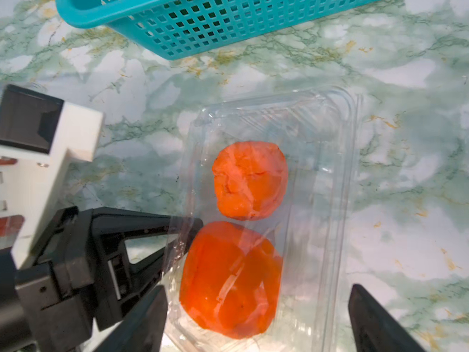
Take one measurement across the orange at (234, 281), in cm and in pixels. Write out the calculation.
Physical size ≈ 7.0 cm
Edge pixels: (184, 264), (278, 296)
Size in pixels = √((278 - 184)² + (296 - 264)²) = 99 px
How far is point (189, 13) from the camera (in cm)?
21.2
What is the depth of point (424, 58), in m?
0.242
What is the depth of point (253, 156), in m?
0.186
